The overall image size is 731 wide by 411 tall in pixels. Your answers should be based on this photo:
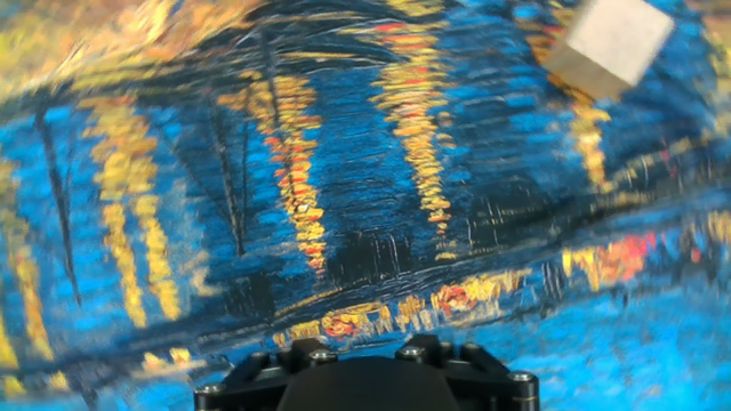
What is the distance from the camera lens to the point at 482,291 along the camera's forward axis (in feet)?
1.456

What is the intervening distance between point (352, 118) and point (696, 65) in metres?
0.297

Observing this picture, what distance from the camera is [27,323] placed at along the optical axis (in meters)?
0.442

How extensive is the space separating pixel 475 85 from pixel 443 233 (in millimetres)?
130

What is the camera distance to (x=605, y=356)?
448 millimetres

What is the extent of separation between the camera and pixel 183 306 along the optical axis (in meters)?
0.444

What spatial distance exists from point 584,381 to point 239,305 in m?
0.306

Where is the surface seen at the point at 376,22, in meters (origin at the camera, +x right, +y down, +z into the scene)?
(0.005, -0.162, 0.440)

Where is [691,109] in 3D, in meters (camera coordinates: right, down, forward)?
(0.274, -0.088, 0.440)

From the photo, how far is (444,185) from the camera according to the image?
44.4cm

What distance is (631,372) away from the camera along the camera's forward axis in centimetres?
44.9

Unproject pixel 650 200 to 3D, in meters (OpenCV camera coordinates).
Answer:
(0.240, -0.011, 0.443)

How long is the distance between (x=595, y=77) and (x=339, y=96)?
0.206m

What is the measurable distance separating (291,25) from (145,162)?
171 mm

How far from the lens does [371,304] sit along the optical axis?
0.446 m

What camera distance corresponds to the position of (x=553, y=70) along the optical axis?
435 millimetres

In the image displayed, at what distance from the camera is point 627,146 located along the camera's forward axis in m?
0.442

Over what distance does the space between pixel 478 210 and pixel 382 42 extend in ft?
0.543
